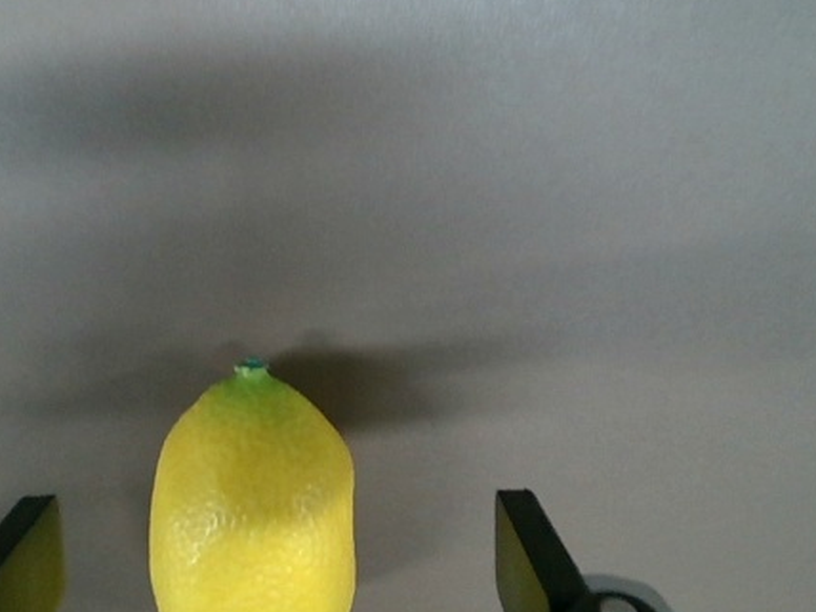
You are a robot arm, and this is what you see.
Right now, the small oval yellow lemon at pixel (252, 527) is 0.03 m from the gripper tips.
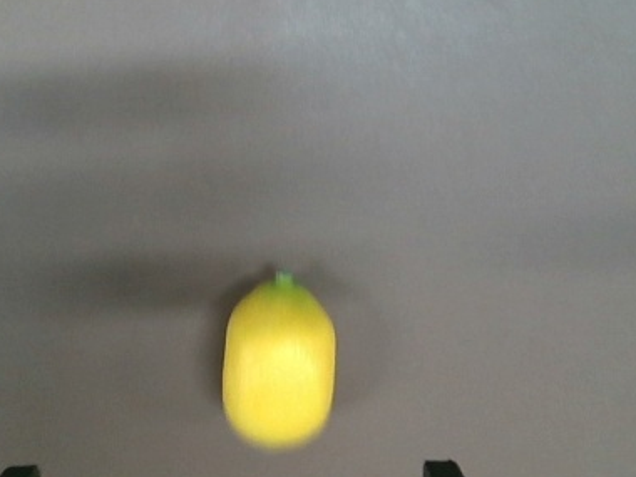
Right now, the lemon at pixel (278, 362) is 0.15 m from the gripper tips.
